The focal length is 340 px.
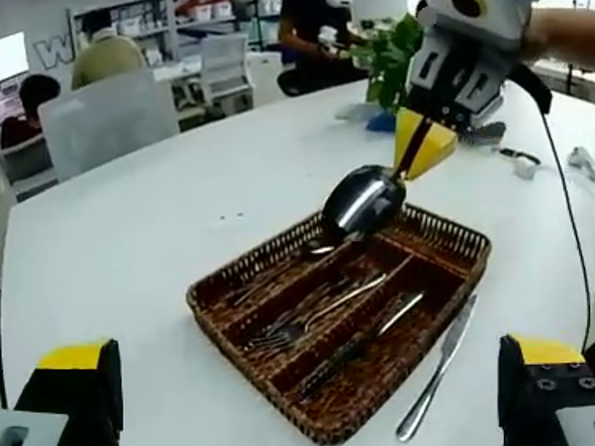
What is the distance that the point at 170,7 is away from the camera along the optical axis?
376.6 cm

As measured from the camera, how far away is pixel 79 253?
556 mm

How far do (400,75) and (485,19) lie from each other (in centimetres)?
63.6

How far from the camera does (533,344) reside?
0.084m

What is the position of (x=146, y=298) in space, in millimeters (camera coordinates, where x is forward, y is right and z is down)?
(457, -222, 114)

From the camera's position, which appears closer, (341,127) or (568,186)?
(568,186)

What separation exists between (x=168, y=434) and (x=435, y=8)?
457 millimetres

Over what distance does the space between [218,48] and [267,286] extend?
2518 millimetres

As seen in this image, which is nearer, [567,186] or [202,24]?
[567,186]

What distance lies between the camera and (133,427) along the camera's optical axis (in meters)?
0.287

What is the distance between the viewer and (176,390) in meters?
0.332

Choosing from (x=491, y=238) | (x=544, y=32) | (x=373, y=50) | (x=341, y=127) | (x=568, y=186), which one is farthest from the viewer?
(x=341, y=127)

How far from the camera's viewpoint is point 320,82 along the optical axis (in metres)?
1.591

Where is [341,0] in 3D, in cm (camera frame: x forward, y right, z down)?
(141.4, 22.1, -110.2)

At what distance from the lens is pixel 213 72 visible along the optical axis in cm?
248.8

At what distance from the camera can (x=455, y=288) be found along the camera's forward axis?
15.48 inches

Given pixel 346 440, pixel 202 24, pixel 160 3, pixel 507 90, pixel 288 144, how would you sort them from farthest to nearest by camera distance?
pixel 202 24, pixel 160 3, pixel 507 90, pixel 288 144, pixel 346 440

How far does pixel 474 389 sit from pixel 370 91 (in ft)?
2.421

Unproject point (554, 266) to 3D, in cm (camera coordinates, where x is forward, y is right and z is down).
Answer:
(42.3, 40.8, 7.7)

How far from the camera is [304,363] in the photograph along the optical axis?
33.1cm

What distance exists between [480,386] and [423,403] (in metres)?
0.070

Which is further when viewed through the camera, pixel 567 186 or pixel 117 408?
pixel 567 186

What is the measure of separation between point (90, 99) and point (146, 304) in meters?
0.822
